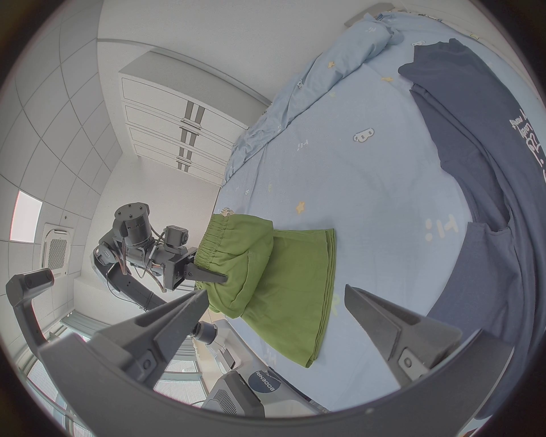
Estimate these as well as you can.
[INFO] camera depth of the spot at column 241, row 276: 25.5 cm
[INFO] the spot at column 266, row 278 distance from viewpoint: 35.9 cm
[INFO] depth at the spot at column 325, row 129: 39.3 cm
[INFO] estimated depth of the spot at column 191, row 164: 205.4 cm
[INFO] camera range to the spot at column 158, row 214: 274.7 cm
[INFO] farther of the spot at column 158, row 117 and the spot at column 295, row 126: the spot at column 158, row 117
